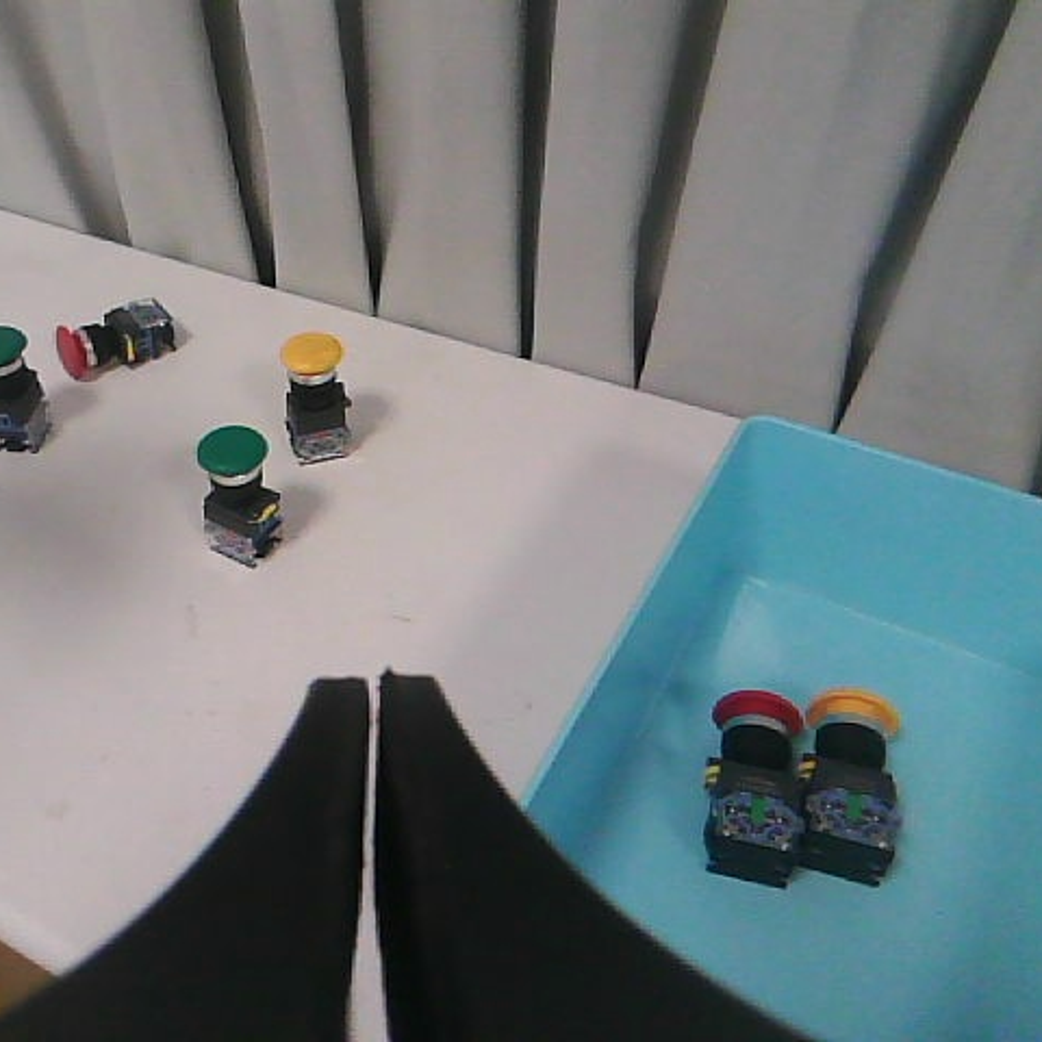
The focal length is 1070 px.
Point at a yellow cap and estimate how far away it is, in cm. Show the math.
Pixel: (311, 352)
Endpoints: (281, 354), (341, 354)
Size in the image = 341 - 281 = 60 px
Real size ≈ 3.7 cm
Distance from the camera = focal length × real size / size in the image = 1070 × 3.7 / 60 = 66.0 cm
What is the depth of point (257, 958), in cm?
6.4
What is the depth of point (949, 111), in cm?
53.8
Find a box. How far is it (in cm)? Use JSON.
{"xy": [832, 563], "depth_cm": 56.0}
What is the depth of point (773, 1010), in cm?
43.0
